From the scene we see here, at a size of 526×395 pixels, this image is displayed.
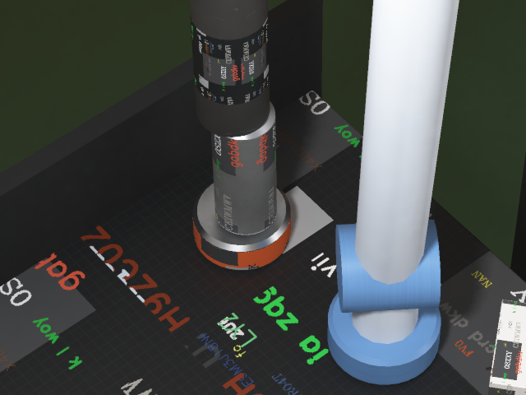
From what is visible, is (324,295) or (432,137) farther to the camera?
(324,295)

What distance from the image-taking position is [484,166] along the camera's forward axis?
2.816 m

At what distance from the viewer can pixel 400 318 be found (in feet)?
5.552

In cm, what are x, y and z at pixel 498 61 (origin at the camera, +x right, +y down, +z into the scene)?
(33.0, -19.1, 293.4)

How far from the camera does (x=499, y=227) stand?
2.752 m

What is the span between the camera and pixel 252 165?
1710 mm

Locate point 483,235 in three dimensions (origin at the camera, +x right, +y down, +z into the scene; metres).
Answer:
(0.289, 0.050, 2.744)

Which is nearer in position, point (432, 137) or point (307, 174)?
point (432, 137)

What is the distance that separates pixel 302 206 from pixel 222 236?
0.098 meters

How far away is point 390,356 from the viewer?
5.603 feet

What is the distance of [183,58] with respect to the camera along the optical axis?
294.6 cm

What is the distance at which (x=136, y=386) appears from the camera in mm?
1735

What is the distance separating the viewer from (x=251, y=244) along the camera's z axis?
1781 millimetres

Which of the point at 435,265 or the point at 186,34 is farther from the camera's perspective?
the point at 186,34

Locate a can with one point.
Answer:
(246, 178)

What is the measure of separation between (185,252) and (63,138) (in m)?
0.154

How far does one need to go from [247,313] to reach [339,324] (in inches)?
3.63

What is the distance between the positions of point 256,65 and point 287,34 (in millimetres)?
229
